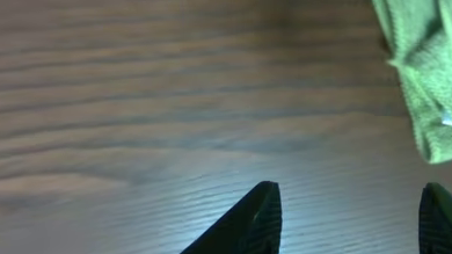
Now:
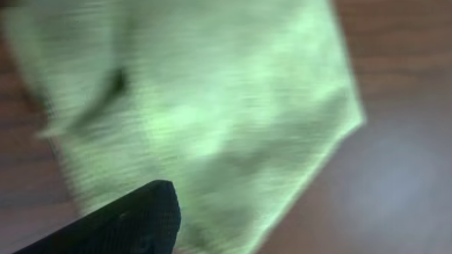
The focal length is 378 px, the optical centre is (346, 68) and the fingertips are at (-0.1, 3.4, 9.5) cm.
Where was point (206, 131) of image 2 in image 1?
out of view
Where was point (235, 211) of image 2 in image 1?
out of view
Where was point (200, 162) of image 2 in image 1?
out of view
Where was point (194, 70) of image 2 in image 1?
out of view
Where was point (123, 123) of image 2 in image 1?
[436, 54]
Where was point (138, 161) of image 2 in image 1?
[449, 87]
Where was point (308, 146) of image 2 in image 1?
out of view
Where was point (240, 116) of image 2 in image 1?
out of view
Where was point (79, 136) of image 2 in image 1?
[409, 63]
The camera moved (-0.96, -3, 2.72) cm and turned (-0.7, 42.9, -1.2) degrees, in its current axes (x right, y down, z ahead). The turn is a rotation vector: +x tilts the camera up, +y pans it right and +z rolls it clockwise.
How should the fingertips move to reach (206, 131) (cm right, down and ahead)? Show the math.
Same point in image 1: out of view, so can't triangulate
Depth ≈ 16.4 cm
Right of the camera = (x - centre x) * depth / focal length = (206 - 346) * 16.4 / 378 = -6.1 cm
Down from the camera = (y - centre y) * depth / focal length = (131 - 68) * 16.4 / 378 = 2.7 cm
From the fingertips = (right, down, depth) - fingertips = (-6.1, 2.7, 16.4) - (-0.1, 3.4, 9.5) = (-6.0, -0.7, 6.9) cm
If I closed now, would that point be between the fingertips? no
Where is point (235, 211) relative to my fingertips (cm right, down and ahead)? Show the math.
Same point in image 1: out of view, so can't triangulate
Depth ≈ 16.3 cm
Right of the camera = (x - centre x) * depth / focal length = (235 - 346) * 16.3 / 378 = -4.8 cm
Down from the camera = (y - centre y) * depth / focal length = (211 - 68) * 16.3 / 378 = 6.2 cm
From the fingertips = (right, down, depth) - fingertips = (-4.8, 6.2, 16.3) - (-0.1, 3.4, 9.5) = (-4.7, 2.8, 6.8) cm
If I closed now, would that point be between the fingertips? no
